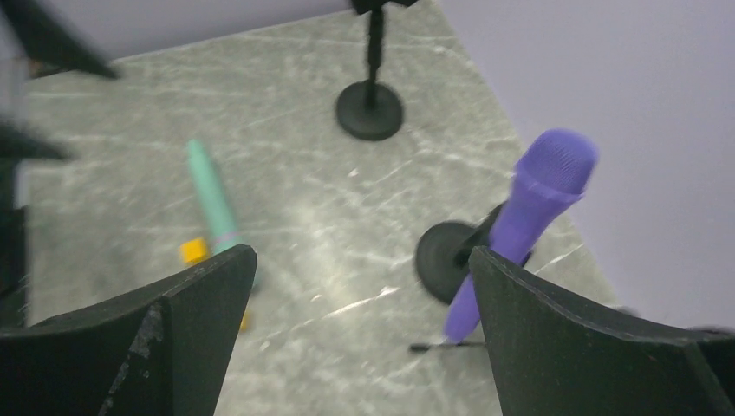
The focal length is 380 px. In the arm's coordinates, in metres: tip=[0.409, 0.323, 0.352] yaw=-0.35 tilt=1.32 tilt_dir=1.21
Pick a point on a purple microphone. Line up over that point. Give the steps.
Purple microphone: pixel (555, 166)
Spot straight below the gripper: (354, 344)
Error right in the picture ≈ 0.125 m
Error up in the picture ≈ 0.080 m
Picture right, in the arm's axes = (cos(yaw), sin(yaw)) = (cos(-0.35), sin(-0.35)) = (0.939, -0.343)
Picture up, in the arm's axes = (-sin(yaw), cos(yaw)) = (0.343, 0.939)
Move = error right · picture right + error up · picture up = 0.125 · (0.939, -0.343) + 0.080 · (0.343, 0.939) = (0.145, 0.032) m
Target = tip + move = (0.409, 0.323) + (0.145, 0.032) = (0.554, 0.355) m
Distance to move = √(0.145² + 0.032²) = 0.148 m
Already lined up (within 0.02 m)? 0.148 ≥ 0.02, so no
